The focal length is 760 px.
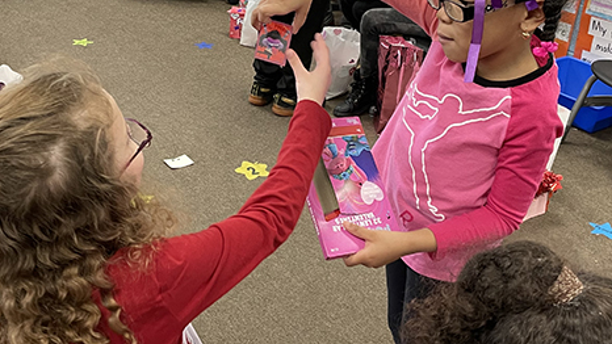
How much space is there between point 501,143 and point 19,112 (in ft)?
2.49

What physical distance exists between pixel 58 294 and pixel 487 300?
50cm

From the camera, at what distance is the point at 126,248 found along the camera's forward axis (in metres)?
0.97

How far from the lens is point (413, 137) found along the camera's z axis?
1365mm

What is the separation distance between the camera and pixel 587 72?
3587mm

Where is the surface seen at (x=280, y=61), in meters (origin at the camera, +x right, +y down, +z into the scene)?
(-0.04, -0.18, 1.22)

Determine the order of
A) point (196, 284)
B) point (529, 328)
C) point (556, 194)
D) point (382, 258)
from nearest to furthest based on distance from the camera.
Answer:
point (529, 328)
point (196, 284)
point (382, 258)
point (556, 194)

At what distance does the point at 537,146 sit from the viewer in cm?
125

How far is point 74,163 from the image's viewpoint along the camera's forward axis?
0.90m

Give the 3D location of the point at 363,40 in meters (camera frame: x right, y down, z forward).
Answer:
(0.26, -0.60, 3.46)

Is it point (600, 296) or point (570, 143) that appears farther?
point (570, 143)

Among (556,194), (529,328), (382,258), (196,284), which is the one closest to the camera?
(529,328)

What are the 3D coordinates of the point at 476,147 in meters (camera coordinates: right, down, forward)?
(0.28, -0.04, 1.28)

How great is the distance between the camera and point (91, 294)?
929 mm

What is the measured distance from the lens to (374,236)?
1235 mm

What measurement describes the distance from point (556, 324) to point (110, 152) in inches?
21.9

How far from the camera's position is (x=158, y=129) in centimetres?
318

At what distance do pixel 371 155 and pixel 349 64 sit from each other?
7.68 ft

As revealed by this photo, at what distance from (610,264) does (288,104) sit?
1458mm

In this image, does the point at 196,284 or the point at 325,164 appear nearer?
the point at 196,284

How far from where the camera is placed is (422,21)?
1474 millimetres

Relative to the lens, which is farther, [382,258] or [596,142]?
[596,142]

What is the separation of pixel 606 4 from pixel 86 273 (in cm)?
328
